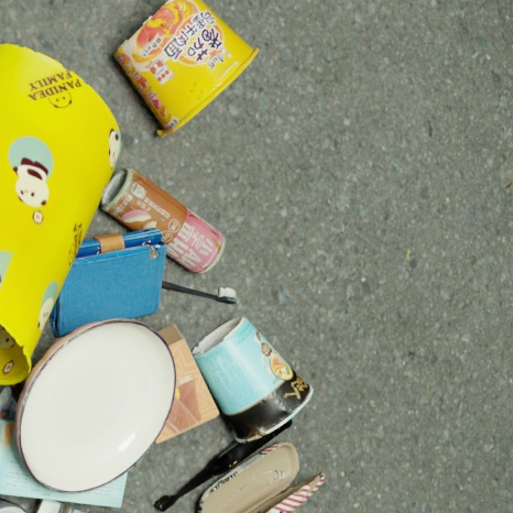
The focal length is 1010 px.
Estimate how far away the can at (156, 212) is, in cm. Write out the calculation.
Edges: (108, 183), (219, 260)
Actual size: about 15.3 cm
Size in the image = sqrt((219 - 108)^2 + (260 - 183)^2) = 135 px
Distance from the camera = focal length * actual size / size in the image = 1010 * 15.3 / 135 = 114.5 cm
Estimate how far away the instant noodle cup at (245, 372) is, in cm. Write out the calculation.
Edges: (211, 331), (282, 425)
Actual size: about 13.8 cm
Size in the image = sqrt((282 - 211)^2 + (425 - 331)^2) = 118 px
Distance from the camera = focal length * actual size / size in the image = 1010 * 13.8 / 118 = 118.1 cm
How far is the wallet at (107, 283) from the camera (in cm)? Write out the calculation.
Edges: (61, 287), (162, 287)
Actual size: about 11.2 cm
Size in the image = 162 - 61 = 101 px
Distance from the camera = focal length * actual size / size in the image = 1010 * 11.2 / 101 = 112.0 cm
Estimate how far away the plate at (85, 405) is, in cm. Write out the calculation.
Edges: (94, 322), (94, 488)
Actual size: about 16.8 cm
Size in the image = 488 - 322 = 166 px
Distance from the camera = focal length * actual size / size in the image = 1010 * 16.8 / 166 = 102.2 cm
